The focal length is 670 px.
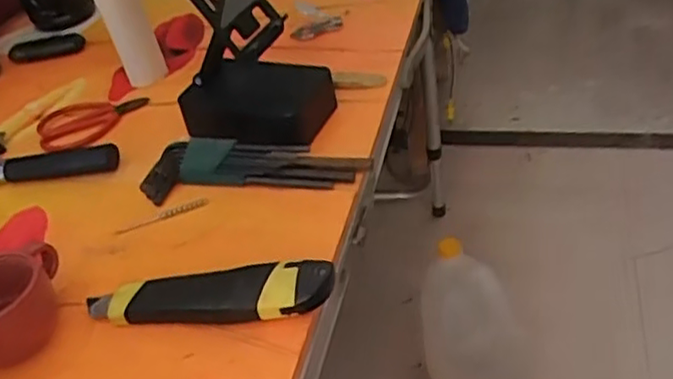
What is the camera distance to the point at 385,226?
115.5 cm

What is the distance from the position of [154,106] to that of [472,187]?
0.769 metres

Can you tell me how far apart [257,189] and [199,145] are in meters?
0.073

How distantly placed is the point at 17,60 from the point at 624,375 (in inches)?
34.05

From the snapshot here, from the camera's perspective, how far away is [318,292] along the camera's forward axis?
0.404 metres

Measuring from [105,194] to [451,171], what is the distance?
2.730ft

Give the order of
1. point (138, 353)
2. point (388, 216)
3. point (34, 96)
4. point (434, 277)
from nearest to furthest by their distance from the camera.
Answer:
point (138, 353) → point (34, 96) → point (434, 277) → point (388, 216)

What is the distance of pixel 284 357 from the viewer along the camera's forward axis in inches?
15.14

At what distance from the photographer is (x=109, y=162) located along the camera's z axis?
1.857 ft

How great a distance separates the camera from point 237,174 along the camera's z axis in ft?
1.723

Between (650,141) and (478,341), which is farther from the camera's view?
(650,141)

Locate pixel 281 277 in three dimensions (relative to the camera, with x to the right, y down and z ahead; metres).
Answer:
(-0.034, 0.054, 0.409)

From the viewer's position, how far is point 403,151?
127.6 cm

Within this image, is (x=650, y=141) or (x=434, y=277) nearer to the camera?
(x=434, y=277)

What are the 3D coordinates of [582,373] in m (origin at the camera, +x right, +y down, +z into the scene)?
(0.330, 0.247, 0.897)

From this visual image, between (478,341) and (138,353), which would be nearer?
(138,353)

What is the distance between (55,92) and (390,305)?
61.0cm

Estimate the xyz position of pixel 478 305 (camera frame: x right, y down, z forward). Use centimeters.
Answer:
(17.8, 14.5, 83.3)

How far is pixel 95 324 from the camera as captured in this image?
0.428 metres

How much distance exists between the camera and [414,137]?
1219mm

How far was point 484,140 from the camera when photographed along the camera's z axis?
1367mm

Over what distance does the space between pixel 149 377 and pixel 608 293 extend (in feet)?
2.706

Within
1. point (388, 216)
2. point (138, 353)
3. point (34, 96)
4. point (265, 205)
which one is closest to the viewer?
point (138, 353)
